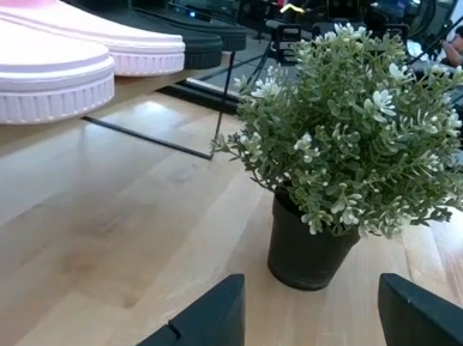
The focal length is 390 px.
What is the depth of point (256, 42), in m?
0.57
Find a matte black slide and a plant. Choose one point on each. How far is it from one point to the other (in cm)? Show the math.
Matte black slide: at (232, 34), depth ≈ 44.7 cm
Plant: at (347, 141), depth ≈ 28.1 cm
Difference in the image plane ≈ 18.8 cm
Depth difference = 44.7 − 28.1 = 16.6 cm
Total distance = √(difference in the image plane² + depth difference²) = √(18.8² + 16.6²) = 25.1 cm
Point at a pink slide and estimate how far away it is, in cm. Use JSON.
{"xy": [146, 53], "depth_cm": 26.6}
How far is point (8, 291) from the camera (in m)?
0.29
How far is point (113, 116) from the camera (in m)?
0.62
